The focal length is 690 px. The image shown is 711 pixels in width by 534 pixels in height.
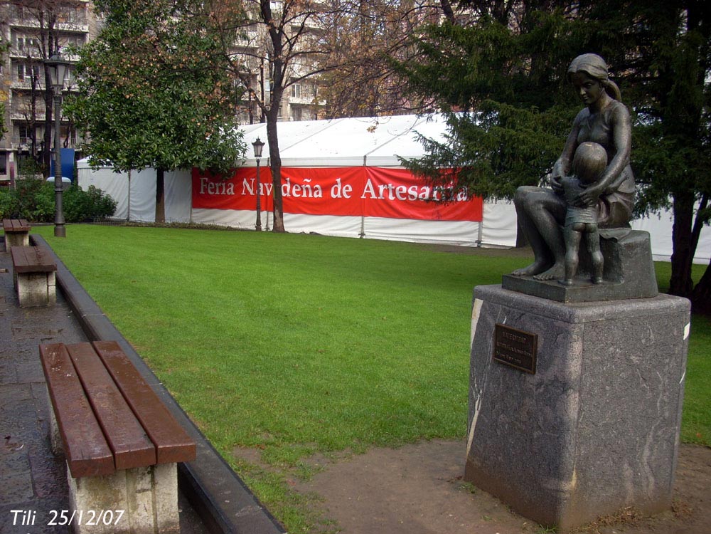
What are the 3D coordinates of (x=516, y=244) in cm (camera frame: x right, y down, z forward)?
(420, -58, 1809)

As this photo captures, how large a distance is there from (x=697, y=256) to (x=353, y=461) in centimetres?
1436

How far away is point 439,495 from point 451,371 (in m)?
2.34

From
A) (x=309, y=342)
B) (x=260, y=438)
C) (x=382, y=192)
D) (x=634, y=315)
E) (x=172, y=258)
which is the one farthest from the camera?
(x=382, y=192)

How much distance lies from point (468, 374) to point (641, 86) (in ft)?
16.7

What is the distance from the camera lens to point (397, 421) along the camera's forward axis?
484cm

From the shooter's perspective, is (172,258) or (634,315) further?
(172,258)

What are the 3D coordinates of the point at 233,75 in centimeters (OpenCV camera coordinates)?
(-427, -668, 2427)

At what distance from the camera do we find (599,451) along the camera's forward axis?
11.2 ft

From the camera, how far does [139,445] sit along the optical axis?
2.97 metres

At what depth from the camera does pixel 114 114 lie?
23.6 meters

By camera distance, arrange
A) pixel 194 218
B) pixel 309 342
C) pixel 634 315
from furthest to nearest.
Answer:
pixel 194 218 > pixel 309 342 > pixel 634 315

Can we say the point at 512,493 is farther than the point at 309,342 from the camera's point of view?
No

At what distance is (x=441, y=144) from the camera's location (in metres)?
11.5

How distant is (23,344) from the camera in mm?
6637

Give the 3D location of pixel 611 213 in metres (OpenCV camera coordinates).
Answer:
(1.35, -0.28, 3.65)

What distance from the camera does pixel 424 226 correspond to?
786 inches

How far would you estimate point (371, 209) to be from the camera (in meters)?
21.0

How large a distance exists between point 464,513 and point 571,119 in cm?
677

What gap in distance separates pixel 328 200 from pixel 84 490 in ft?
63.1

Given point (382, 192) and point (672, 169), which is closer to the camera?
point (672, 169)

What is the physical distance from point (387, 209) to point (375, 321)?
12.8 m

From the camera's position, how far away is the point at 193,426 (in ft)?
14.1
